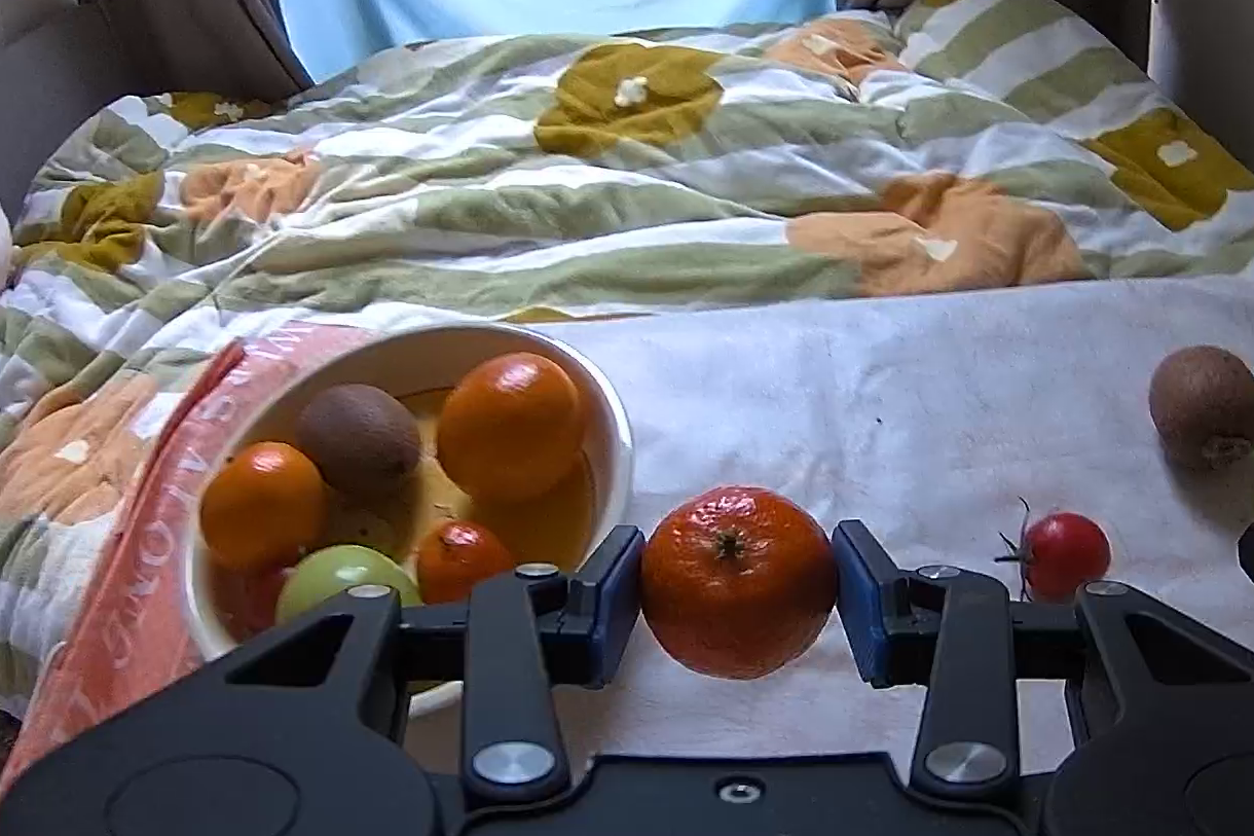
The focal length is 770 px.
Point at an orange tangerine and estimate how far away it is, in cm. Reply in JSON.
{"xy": [740, 581], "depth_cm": 12.6}
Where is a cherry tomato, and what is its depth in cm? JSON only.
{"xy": [1065, 556], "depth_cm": 24.4}
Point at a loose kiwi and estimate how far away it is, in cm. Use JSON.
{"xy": [1207, 405], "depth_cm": 27.0}
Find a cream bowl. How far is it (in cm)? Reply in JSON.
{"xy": [606, 423], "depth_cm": 29.2}
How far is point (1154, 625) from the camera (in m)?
0.09
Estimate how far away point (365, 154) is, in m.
0.94
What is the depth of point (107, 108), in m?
0.95
